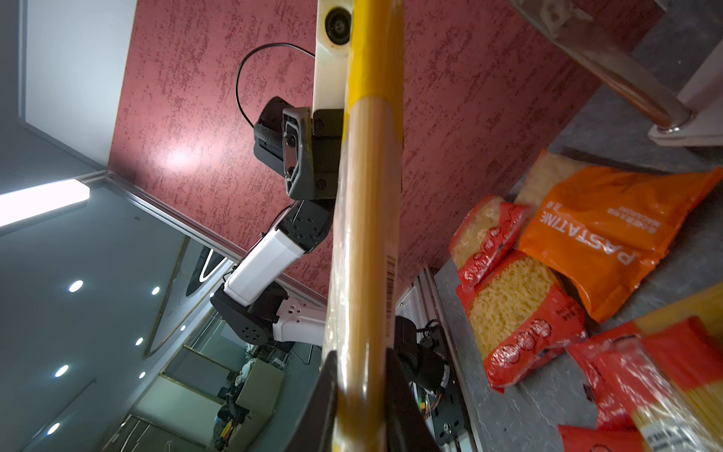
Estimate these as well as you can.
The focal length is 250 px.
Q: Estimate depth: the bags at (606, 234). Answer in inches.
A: 12.2 in
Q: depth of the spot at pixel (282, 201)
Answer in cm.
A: 72.5 cm
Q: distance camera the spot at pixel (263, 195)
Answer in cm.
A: 72.3 cm
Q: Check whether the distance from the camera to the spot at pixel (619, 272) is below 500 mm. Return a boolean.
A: true
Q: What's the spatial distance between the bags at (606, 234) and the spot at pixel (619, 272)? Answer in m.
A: 0.043 m
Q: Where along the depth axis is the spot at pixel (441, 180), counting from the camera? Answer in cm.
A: 66.5 cm
